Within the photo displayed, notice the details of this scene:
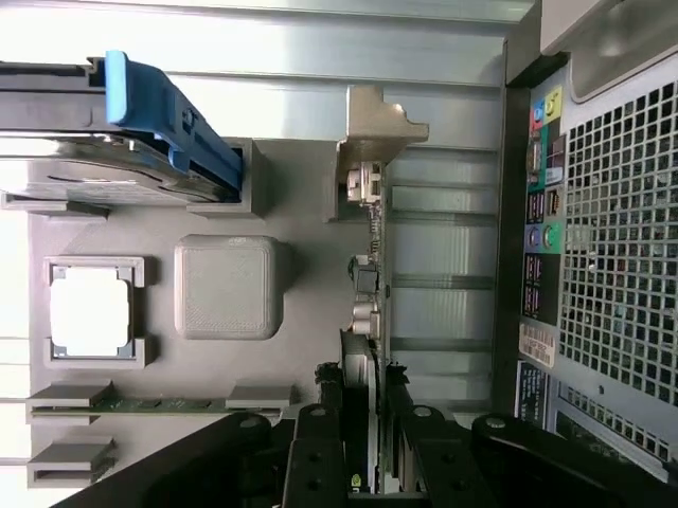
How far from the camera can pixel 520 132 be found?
240 millimetres

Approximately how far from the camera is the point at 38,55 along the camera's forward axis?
0.26 metres

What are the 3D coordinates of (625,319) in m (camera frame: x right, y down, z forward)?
(0.112, 0.023, 0.160)

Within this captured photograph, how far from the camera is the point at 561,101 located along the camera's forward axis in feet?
0.68

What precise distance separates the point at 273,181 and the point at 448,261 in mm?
118

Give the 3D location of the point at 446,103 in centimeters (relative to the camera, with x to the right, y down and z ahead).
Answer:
(6.7, -9.6, 25.5)

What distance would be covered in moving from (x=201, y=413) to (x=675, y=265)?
227mm

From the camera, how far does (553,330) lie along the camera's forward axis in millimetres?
211

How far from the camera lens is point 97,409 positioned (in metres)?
0.23

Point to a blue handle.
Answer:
(160, 118)

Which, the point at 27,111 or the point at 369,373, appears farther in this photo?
the point at 369,373

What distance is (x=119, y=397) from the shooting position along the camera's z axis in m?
0.25

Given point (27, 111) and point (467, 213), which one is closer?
point (27, 111)

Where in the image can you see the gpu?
(366, 307)

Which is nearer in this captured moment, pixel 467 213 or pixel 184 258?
pixel 184 258

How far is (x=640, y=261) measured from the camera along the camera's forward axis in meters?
0.15

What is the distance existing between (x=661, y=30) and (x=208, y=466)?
0.20m

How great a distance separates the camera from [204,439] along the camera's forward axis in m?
0.09

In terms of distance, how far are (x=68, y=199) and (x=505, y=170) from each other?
0.23 metres
